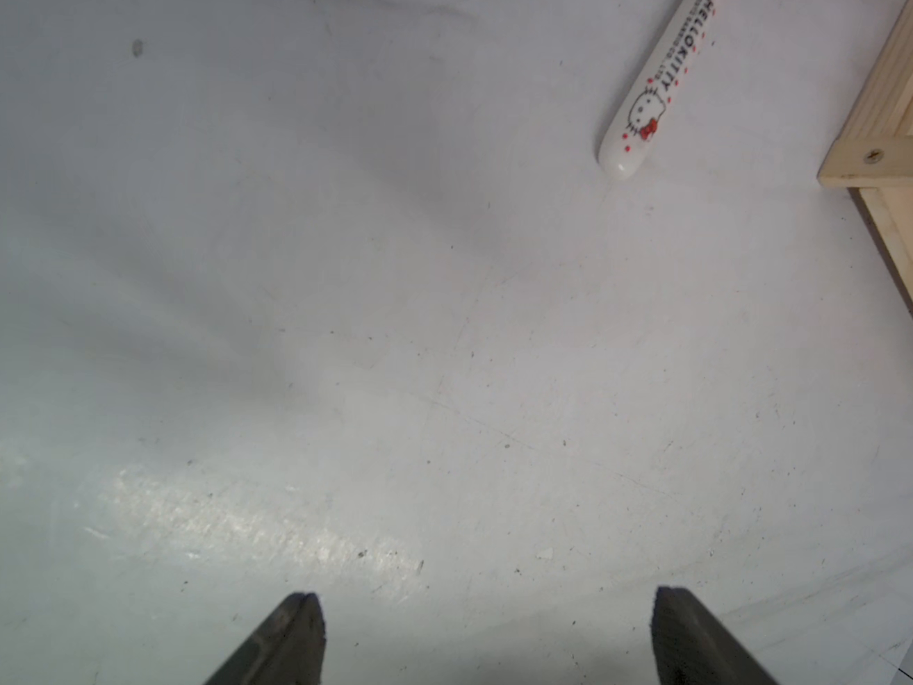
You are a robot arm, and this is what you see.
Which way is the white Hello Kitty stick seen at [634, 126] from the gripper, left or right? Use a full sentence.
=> With the gripper as reference, the white Hello Kitty stick seen at [634, 126] sits to the right.
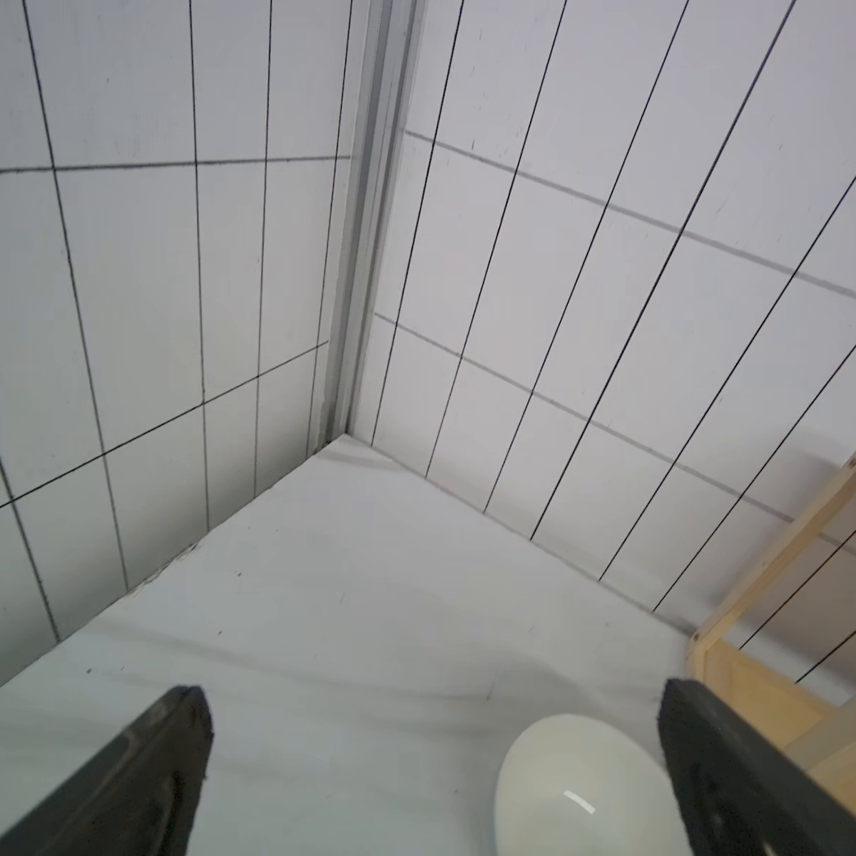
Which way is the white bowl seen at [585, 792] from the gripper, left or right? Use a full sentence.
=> With the gripper as reference, the white bowl seen at [585, 792] sits to the right.
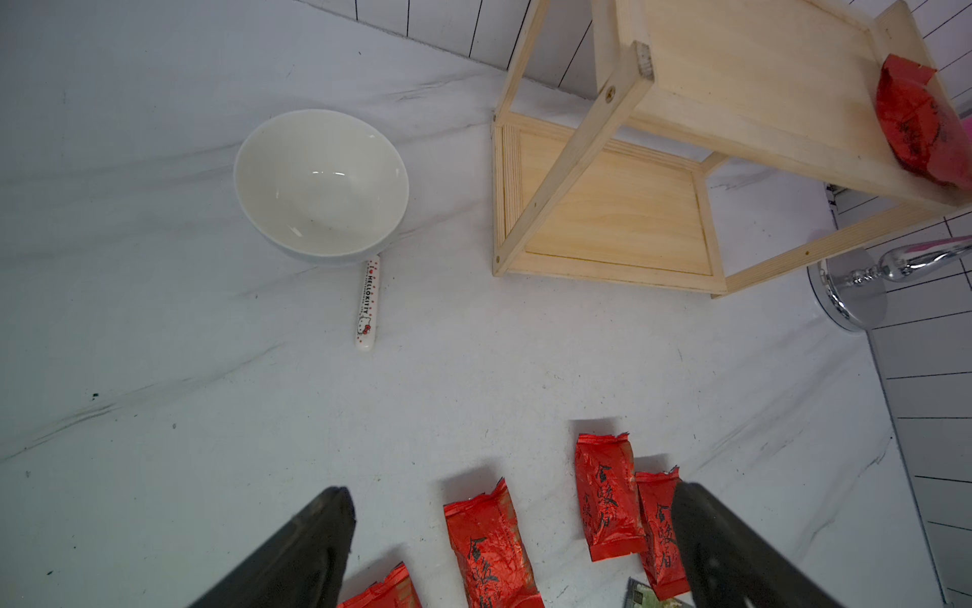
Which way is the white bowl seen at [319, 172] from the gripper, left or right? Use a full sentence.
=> With the gripper as reference, the white bowl seen at [319, 172] sits to the left.
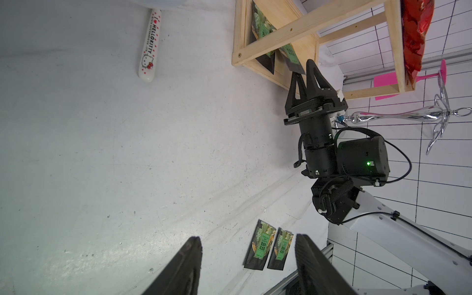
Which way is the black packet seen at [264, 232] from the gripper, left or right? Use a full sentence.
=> With the gripper as reference, the black packet seen at [264, 232] sits to the right.
